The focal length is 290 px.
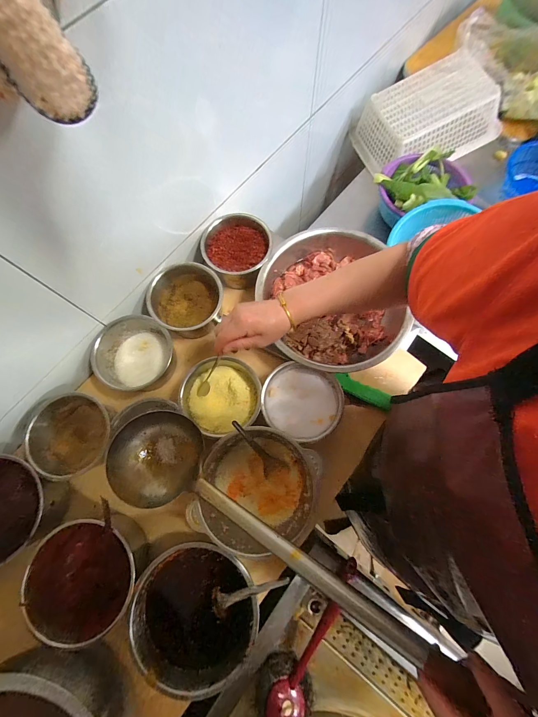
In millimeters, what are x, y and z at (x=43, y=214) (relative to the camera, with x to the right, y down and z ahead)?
(-251, -160, 326)

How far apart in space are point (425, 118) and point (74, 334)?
862 millimetres

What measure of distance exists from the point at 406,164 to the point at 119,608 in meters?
1.015

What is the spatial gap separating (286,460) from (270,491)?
0.056m

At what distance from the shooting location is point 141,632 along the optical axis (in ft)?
1.388

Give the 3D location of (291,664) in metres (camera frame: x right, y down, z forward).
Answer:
(0.039, 0.526, 0.505)

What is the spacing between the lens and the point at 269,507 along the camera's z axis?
0.489m

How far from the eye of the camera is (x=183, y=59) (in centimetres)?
70.7

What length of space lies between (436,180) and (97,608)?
1034mm

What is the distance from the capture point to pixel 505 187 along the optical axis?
0.737 metres

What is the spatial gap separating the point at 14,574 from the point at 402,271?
2.591 ft

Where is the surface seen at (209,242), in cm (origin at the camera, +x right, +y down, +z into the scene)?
(-12.1, -23.4, 59.3)

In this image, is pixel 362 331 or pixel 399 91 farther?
pixel 399 91

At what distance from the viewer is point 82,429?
0.524m

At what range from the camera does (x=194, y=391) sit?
0.523 meters

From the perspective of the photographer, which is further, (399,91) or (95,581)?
(399,91)

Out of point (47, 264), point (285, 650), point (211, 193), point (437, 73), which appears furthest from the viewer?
point (211, 193)

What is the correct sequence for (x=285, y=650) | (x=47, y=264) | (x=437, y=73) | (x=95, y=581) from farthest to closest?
(x=437, y=73) → (x=285, y=650) → (x=95, y=581) → (x=47, y=264)

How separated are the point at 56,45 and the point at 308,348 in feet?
1.525

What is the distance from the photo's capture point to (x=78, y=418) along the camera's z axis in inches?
20.50

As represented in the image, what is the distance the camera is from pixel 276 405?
1.653ft

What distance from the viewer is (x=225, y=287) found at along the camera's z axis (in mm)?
620

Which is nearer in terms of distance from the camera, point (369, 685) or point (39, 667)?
point (39, 667)
